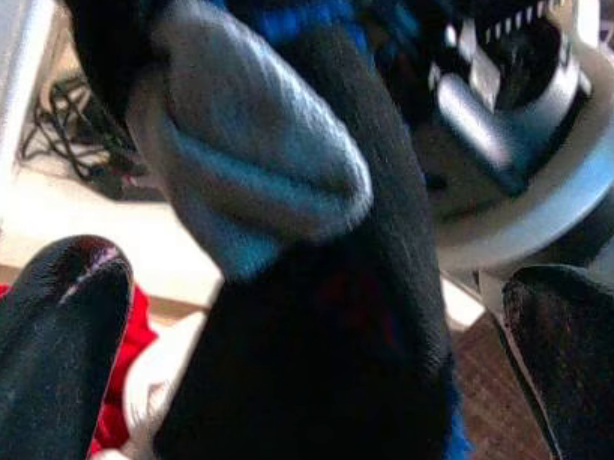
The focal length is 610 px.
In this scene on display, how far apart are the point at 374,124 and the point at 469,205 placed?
5.3cm

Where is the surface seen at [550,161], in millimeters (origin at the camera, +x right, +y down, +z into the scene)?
(49, -14, 128)

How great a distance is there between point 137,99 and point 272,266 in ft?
0.106

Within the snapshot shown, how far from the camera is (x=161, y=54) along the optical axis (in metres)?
0.085

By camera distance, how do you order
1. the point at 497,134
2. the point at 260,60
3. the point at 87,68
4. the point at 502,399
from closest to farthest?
the point at 260,60, the point at 87,68, the point at 497,134, the point at 502,399

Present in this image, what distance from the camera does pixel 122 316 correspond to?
3.80 inches

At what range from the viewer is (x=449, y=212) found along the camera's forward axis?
132 mm

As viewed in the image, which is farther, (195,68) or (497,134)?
(497,134)

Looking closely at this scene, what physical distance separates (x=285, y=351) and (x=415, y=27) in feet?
0.201

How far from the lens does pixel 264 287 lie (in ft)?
0.311

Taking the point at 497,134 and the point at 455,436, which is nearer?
the point at 455,436

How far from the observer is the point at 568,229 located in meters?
0.139

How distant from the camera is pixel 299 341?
9.7cm

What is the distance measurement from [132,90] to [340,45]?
32mm

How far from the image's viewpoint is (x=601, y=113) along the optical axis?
0.418 feet

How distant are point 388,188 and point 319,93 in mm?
16

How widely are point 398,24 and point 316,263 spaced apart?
0.157ft

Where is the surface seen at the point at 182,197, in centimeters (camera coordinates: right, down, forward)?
(-1.8, -0.5, 8.6)

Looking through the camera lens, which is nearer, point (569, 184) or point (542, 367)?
point (542, 367)

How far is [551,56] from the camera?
0.125m

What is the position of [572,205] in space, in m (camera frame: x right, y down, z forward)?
(0.053, -0.005, 0.127)

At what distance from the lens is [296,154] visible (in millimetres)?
78

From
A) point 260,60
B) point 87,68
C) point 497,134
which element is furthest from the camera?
point 497,134
